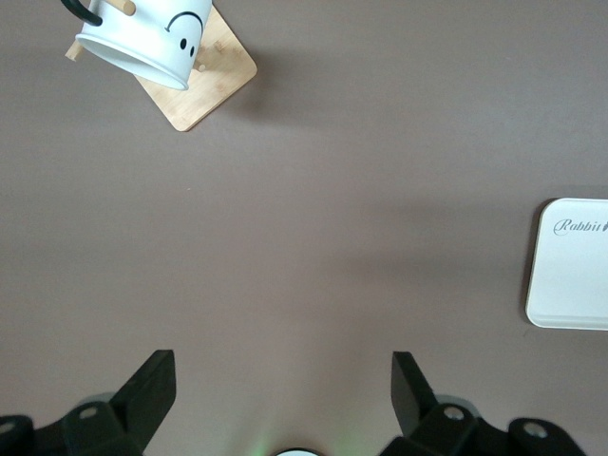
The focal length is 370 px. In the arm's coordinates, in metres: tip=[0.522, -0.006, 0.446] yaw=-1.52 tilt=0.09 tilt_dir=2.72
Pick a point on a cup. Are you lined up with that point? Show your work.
Cup: pixel (153, 43)
Spot straight below the gripper: (311, 224)
Offset right in the picture ≈ -0.115 m
Offset up in the picture ≈ 0.192 m
Picture right, in the arm's axes = (cos(yaw), sin(yaw)) = (cos(-1.52), sin(-1.52)) = (0.051, -0.999)
Picture up, in the arm's axes = (-sin(yaw), cos(yaw)) = (0.999, 0.051)
Move = offset right × picture right + offset up × picture up = -0.115 × (0.051, -0.999) + 0.192 × (0.999, 0.051) = (0.186, 0.125) m
Goal = tip + move = (0.522, -0.006) + (0.186, 0.125) = (0.708, 0.119) m
Distance to move = √(0.186² + 0.125²) = 0.224 m
Lined up (within 0.02 m)? 0.224 ≥ 0.02, so no
